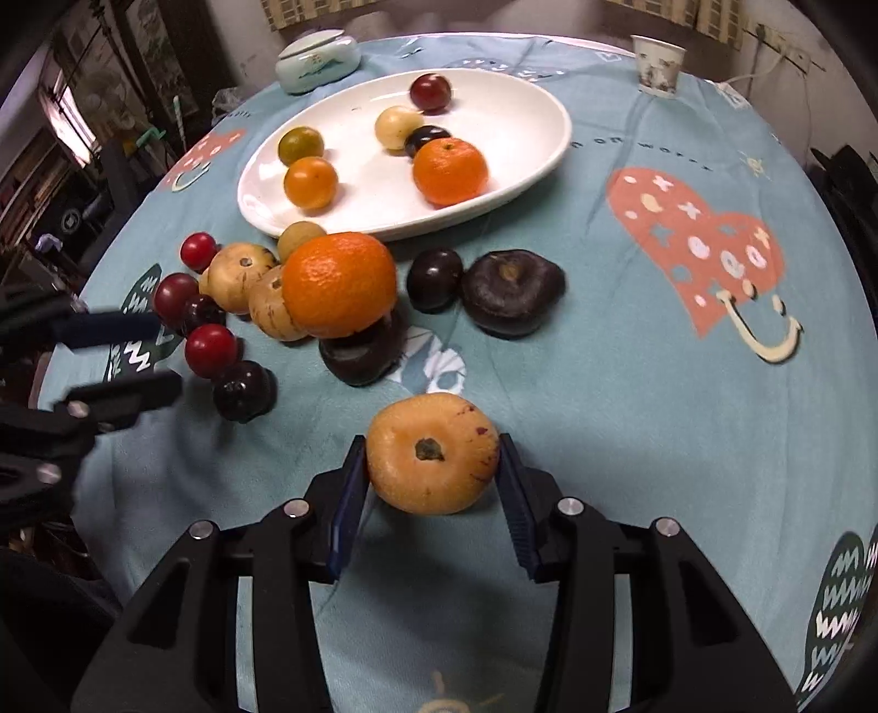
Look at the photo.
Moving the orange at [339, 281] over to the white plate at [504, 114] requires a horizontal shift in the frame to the right.
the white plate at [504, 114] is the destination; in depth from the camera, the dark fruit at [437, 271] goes farther
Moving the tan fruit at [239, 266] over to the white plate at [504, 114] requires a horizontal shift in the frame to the right.
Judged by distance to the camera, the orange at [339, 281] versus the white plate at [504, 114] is closer.
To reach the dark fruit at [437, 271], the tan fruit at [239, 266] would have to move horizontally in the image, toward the right.
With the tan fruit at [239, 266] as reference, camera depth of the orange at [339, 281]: closer.
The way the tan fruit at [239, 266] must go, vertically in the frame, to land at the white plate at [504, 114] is up.
